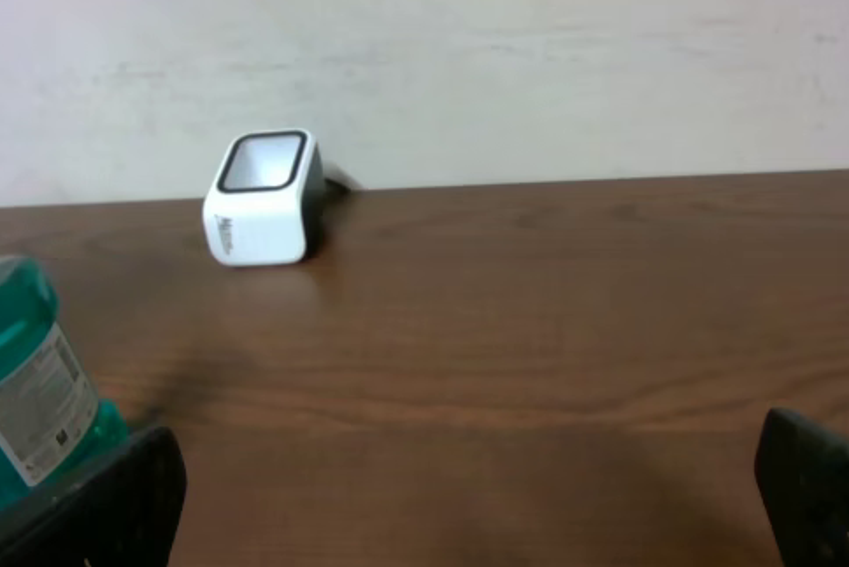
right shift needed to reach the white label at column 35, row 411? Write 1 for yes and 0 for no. 0
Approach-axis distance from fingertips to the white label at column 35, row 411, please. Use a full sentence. Depth-wise, along the approach, the white label at column 35, row 411 lies in front of the fingers by 13.5 cm.
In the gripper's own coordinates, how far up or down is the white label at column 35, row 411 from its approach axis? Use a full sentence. The up/down offset of the white label at column 35, row 411 from the tool axis, in the tool frame, is 10.0 cm down.
